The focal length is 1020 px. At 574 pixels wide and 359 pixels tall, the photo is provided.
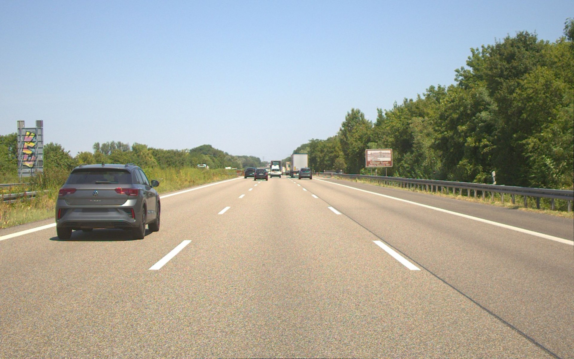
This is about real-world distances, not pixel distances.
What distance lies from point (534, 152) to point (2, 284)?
142ft

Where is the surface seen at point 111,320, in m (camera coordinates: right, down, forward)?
(-1.71, 1.41, 10.03)

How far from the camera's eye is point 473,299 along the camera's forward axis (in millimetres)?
11698

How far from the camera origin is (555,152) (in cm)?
5159

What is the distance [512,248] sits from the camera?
18.9 metres

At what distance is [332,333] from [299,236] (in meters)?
12.6

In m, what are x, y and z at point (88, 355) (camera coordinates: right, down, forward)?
(-1.56, 1.42, 8.14)

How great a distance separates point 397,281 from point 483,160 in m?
52.7

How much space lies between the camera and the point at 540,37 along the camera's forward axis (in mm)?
55405

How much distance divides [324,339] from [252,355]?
3.44 feet

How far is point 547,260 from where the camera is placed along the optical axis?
16.5 metres

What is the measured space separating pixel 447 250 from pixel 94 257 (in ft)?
20.2

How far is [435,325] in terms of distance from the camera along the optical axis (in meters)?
9.75

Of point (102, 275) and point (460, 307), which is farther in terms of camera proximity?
point (102, 275)

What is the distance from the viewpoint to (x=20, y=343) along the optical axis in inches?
343

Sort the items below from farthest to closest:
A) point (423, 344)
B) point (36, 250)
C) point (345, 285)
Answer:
point (36, 250) → point (345, 285) → point (423, 344)

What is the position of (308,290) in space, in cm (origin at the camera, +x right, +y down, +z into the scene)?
(29, 138, 1249)

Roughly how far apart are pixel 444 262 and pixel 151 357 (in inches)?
345

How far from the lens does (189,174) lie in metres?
74.6

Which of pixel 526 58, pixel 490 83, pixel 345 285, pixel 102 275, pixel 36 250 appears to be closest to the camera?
pixel 345 285

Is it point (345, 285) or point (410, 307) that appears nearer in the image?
point (410, 307)

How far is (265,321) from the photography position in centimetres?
1007

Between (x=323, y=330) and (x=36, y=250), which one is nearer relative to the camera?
(x=323, y=330)
